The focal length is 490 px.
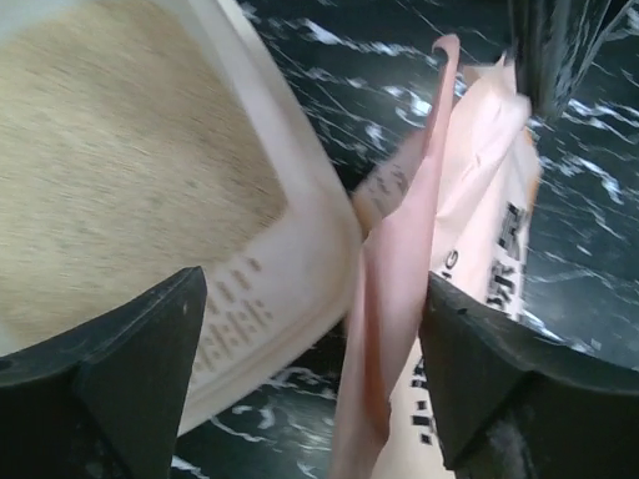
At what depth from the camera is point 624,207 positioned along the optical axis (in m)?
0.419

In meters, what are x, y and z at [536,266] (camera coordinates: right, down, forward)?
(0.181, 0.022, 0.408)

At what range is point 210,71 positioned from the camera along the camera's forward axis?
1.311 ft

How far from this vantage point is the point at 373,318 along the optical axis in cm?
12.3

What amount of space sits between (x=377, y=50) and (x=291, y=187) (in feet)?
0.650

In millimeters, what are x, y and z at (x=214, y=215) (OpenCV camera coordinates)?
(-84, -20, 386)

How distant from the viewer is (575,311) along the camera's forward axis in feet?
1.332

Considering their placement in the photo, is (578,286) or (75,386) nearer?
(75,386)

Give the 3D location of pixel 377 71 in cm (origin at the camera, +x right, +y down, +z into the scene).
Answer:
(5.1, -14.6, 41.9)

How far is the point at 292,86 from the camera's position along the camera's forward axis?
1.355 ft

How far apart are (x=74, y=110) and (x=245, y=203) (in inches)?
6.21

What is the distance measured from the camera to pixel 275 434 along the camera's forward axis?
0.381m

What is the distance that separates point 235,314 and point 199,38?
24.4cm

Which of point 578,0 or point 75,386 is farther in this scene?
point 578,0

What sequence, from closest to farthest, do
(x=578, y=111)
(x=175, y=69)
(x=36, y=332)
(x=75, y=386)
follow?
(x=75, y=386)
(x=36, y=332)
(x=175, y=69)
(x=578, y=111)

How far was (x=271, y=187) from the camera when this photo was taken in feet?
1.287

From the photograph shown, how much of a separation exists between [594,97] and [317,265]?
314 millimetres

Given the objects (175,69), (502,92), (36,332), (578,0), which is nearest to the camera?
(578,0)

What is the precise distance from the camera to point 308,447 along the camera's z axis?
0.381 m

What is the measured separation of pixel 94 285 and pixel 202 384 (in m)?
0.140

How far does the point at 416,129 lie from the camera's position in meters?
0.415

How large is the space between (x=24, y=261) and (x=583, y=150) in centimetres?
47.0

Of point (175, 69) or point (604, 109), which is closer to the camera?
point (175, 69)
